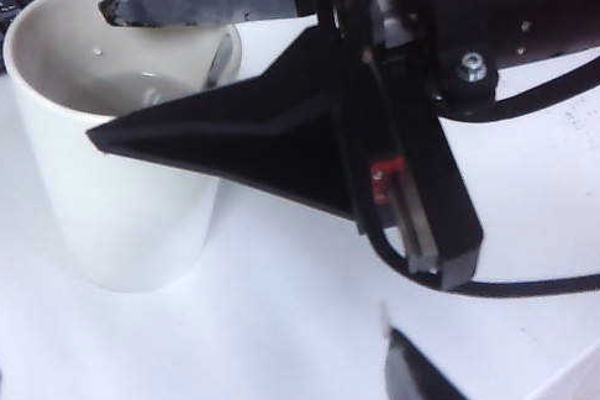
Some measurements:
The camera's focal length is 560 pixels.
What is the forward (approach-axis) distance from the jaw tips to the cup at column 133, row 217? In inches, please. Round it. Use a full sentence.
For the fingertips to be even with the cup at column 133, row 217, the arm must advance 4 in.
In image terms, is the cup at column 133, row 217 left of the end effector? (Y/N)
Y
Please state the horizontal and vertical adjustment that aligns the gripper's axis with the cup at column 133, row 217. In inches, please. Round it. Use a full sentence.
To center the cup at column 133, row 217 on the tool axis, the gripper moves 1 in to the left and 2 in down.
